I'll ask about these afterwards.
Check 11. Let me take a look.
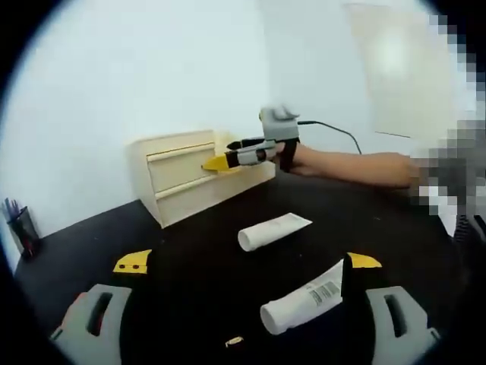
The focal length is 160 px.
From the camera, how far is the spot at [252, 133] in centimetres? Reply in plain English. The distance from the camera to the spot at [252, 133] comes out to 71cm.
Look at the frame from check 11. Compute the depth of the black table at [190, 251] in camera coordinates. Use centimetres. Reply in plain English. The range from the camera to the black table at [190, 251] is 19cm.
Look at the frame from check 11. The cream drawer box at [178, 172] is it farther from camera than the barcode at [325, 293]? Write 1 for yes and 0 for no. 1
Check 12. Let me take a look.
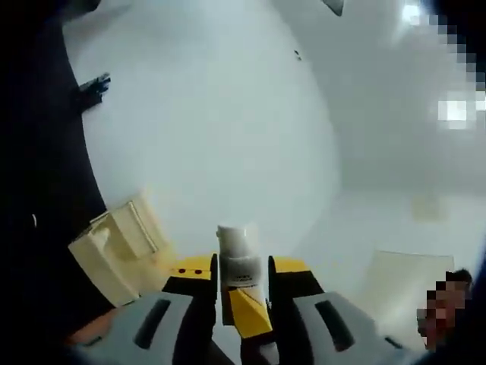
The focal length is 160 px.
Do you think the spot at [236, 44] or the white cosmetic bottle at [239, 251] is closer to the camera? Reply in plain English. Depth-wise, of the spot at [236, 44] and the white cosmetic bottle at [239, 251], the nearer is the white cosmetic bottle at [239, 251].
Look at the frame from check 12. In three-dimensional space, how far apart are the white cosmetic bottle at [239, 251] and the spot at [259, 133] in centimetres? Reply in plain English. Taking depth into account, the white cosmetic bottle at [239, 251] and the spot at [259, 133] are 72cm apart.
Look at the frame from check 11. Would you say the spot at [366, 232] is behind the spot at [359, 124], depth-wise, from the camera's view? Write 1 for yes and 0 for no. 0
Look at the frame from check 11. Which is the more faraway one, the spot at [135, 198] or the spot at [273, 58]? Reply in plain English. Between the spot at [135, 198] and the spot at [273, 58], the object deeper in the scene is the spot at [273, 58].
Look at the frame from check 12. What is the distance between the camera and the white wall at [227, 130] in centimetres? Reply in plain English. In camera coordinates, the white wall at [227, 130] has a depth of 66cm.
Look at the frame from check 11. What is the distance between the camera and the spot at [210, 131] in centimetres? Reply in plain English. The spot at [210, 131] is at a depth of 28cm.
